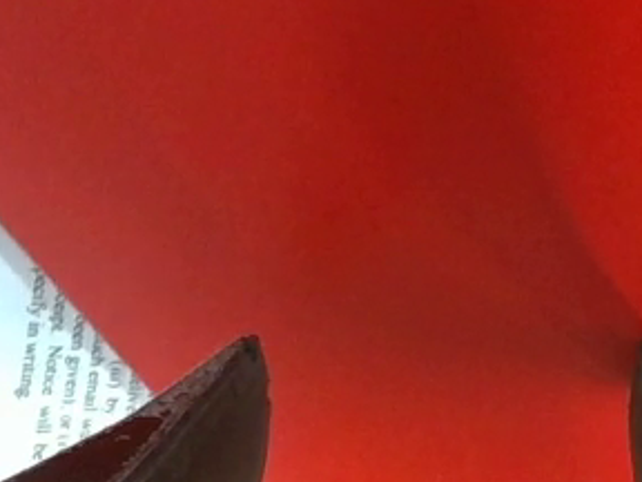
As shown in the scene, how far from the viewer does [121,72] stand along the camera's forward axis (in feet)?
0.473

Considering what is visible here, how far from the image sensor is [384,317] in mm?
155

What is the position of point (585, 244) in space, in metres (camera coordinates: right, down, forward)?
(0.037, 0.000, 0.132)

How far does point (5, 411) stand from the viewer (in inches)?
7.50

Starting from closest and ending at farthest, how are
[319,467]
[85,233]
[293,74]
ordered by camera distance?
[293,74] < [85,233] < [319,467]

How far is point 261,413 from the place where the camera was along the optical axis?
0.481ft

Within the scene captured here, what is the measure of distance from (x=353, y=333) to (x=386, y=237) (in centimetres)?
2.2

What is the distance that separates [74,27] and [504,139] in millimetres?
63

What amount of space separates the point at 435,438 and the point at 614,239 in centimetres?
5.7

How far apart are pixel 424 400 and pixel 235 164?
0.171 ft

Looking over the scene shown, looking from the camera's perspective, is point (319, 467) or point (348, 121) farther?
point (319, 467)

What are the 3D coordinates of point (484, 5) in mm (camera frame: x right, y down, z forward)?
(20, -29, 116)

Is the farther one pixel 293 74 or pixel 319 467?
pixel 319 467

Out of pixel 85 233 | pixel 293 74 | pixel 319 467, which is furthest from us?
pixel 319 467

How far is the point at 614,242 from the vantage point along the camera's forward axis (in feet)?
0.426

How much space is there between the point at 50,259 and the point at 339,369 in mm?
54

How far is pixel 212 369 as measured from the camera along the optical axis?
0.130 metres

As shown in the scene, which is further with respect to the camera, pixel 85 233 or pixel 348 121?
pixel 85 233

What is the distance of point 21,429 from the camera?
0.193 meters

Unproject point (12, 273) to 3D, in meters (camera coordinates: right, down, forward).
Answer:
(-0.056, 0.006, 0.186)

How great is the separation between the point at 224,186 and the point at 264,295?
2.2 centimetres

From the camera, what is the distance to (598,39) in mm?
112

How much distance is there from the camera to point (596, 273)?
0.134m
